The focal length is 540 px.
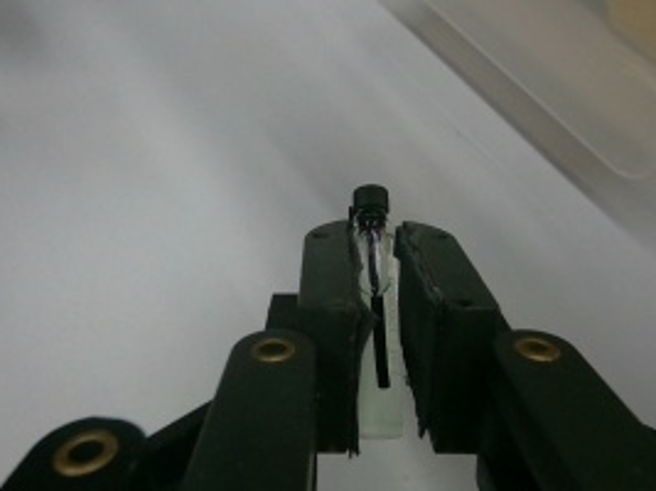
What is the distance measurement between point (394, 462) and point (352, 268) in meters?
0.066

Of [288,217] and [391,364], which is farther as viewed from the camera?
[288,217]

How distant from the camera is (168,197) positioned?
163mm

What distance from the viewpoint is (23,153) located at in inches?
6.74

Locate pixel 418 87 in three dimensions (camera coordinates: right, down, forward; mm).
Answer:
(31, -55, 184)

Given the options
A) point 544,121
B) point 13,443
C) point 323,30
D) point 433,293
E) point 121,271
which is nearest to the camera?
point 433,293

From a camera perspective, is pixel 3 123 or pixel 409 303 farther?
pixel 3 123

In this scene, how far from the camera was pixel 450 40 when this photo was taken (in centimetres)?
19.4

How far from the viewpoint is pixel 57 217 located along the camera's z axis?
0.526 feet

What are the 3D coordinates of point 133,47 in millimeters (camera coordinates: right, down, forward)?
(-71, -72, 193)

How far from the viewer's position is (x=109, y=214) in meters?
0.161

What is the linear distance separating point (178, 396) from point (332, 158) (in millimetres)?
84

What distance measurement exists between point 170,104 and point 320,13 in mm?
68

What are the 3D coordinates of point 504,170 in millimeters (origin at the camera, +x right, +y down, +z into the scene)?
(56, -24, 168)

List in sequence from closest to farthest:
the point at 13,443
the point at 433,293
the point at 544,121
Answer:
the point at 433,293 → the point at 13,443 → the point at 544,121

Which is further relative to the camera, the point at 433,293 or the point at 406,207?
the point at 406,207

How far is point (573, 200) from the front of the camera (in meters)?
0.162

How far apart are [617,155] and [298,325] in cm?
14.0

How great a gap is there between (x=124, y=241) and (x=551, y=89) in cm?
14.9

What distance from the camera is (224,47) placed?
0.632 feet

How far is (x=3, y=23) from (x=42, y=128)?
0.189 ft

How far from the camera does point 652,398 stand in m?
0.135

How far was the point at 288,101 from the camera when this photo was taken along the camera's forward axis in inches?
7.12
